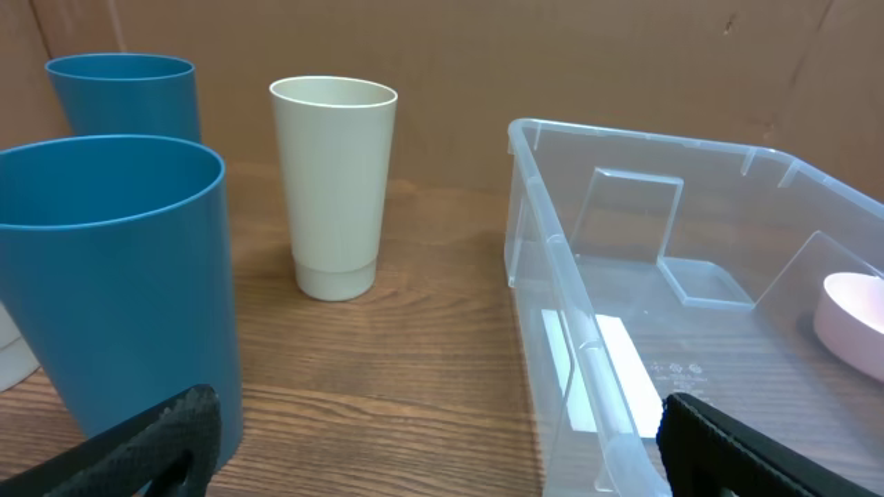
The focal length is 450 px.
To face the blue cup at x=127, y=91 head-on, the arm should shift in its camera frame up.
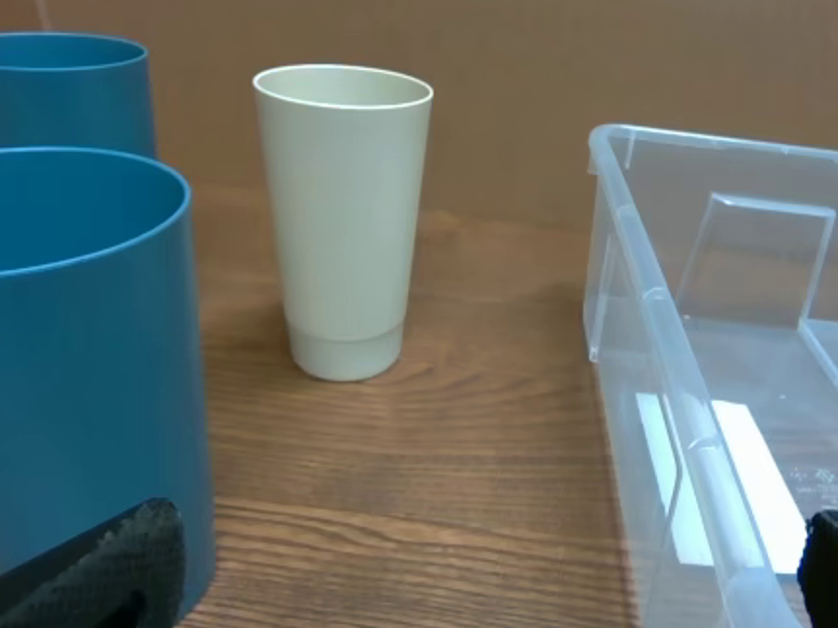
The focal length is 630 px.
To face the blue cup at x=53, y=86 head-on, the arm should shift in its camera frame up.
